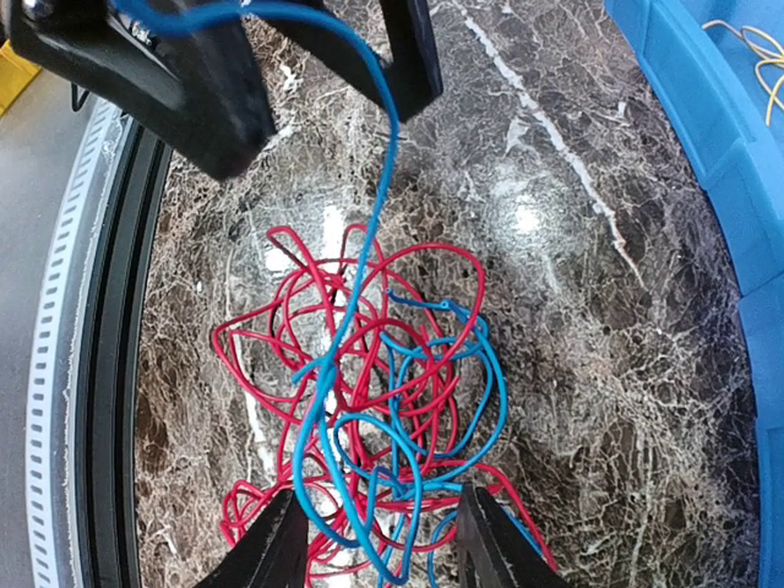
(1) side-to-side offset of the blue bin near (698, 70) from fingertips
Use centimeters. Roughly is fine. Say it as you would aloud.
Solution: Right by eleven centimetres.
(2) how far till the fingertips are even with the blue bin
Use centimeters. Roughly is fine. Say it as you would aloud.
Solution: Six centimetres.
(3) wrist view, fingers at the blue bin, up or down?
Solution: Up.
